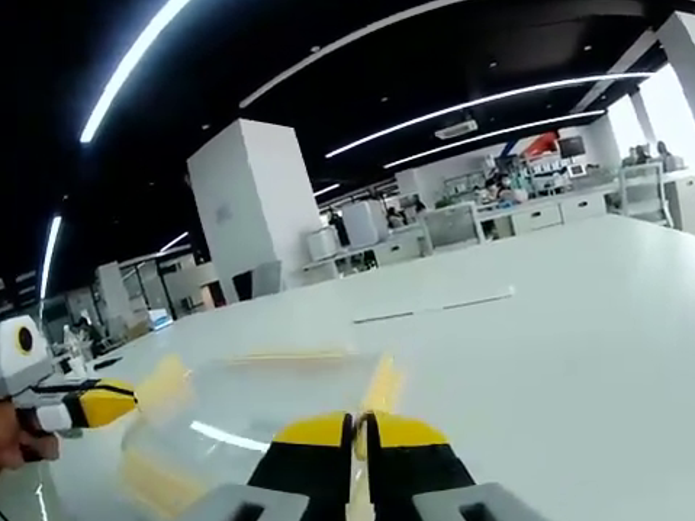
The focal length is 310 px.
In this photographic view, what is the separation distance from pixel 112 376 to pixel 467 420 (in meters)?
1.019

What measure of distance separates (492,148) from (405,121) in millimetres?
2110

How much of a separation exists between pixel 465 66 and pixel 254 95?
2.853 m

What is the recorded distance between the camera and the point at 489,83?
4.049 m

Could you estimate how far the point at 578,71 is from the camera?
351.7 centimetres

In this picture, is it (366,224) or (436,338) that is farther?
(366,224)

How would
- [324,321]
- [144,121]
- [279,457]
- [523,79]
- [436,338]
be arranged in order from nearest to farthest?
[279,457]
[436,338]
[324,321]
[144,121]
[523,79]

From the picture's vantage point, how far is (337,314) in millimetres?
694

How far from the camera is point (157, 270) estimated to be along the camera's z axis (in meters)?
5.961

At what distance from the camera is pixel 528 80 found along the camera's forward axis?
3975mm

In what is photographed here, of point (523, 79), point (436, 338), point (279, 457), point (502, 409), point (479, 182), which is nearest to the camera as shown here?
point (279, 457)

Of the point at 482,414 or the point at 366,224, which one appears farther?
the point at 366,224

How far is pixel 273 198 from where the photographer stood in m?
3.298

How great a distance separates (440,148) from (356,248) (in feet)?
12.779

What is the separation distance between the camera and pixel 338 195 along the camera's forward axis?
590.2 centimetres

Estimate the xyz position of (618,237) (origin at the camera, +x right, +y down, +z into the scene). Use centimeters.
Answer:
(63.9, -7.0, 50.9)

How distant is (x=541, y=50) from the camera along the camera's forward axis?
2965 mm

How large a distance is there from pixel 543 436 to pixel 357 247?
8.914 ft

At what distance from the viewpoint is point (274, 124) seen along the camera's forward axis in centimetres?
383.9

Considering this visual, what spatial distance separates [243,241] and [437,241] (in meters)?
2.113

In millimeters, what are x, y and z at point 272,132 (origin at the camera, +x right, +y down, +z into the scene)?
(-956, -1620, 3542)

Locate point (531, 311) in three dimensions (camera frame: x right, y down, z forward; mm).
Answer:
(252, 66, 360)

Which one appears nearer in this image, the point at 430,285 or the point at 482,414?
the point at 482,414
